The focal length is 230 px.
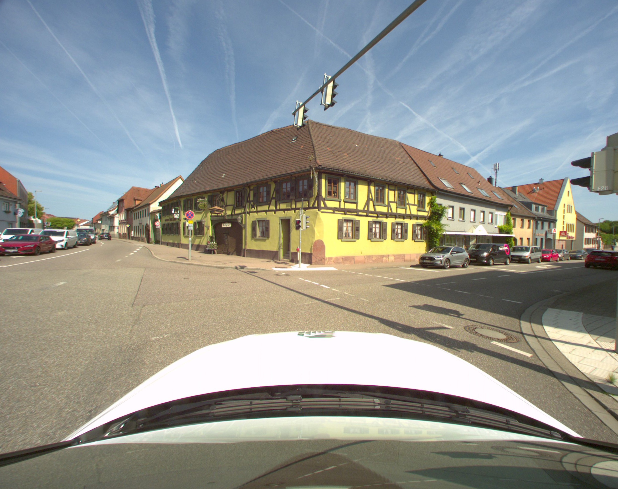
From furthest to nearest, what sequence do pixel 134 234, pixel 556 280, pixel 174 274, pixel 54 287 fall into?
pixel 134 234 > pixel 556 280 > pixel 174 274 > pixel 54 287

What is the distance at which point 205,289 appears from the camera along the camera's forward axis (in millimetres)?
7286

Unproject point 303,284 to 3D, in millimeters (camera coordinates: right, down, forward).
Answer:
(-358, 1497, 8615)

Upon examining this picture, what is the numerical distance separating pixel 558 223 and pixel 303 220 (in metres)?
42.6

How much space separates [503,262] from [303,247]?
16610 millimetres

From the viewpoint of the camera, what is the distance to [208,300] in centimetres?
594

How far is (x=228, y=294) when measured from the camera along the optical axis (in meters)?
6.54

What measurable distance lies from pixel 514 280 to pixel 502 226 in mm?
21328

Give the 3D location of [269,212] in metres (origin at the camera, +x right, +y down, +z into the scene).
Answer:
(-3.67, -2.56, 19.44)

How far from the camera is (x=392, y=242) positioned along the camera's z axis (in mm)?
18807

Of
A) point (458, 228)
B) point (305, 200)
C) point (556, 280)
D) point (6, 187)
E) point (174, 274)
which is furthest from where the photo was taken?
point (6, 187)

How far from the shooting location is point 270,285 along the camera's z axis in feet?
26.9

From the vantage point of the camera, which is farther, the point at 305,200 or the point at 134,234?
the point at 134,234

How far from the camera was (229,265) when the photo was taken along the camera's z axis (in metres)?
14.4

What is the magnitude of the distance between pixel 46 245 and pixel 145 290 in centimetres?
1758

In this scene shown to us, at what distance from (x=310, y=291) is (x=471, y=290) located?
5.77 metres

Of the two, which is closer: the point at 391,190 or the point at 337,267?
the point at 337,267

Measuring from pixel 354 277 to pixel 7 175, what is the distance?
187 feet

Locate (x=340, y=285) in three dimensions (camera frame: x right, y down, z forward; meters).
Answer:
(0.98, 1.53, 8.49)

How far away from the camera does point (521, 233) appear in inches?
1180

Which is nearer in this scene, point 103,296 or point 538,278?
point 103,296

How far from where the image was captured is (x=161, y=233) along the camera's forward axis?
32.7 m

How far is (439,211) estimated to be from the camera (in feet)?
69.7
